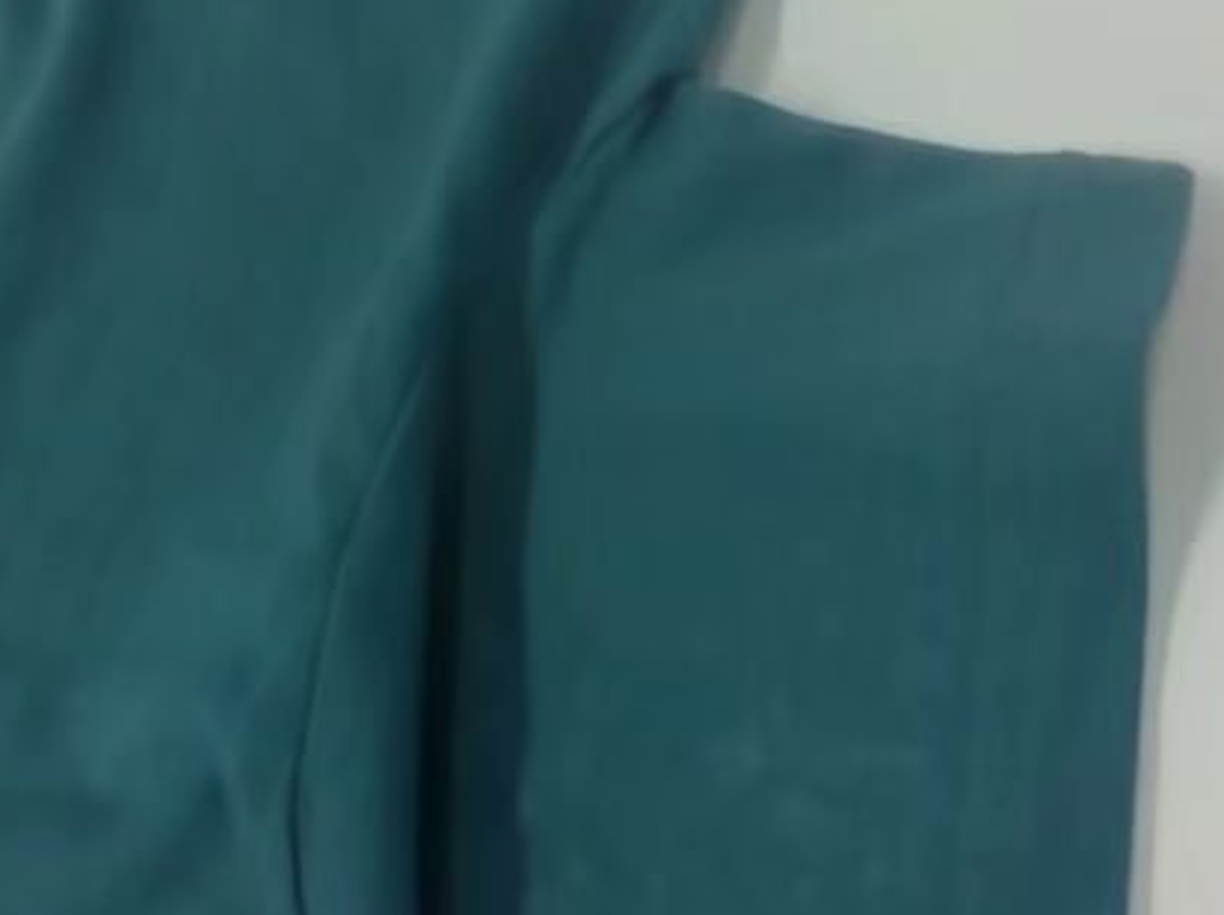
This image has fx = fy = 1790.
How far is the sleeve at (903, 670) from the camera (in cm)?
23.1
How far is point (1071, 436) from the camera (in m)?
0.236
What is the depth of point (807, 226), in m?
0.264
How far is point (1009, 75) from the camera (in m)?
0.266
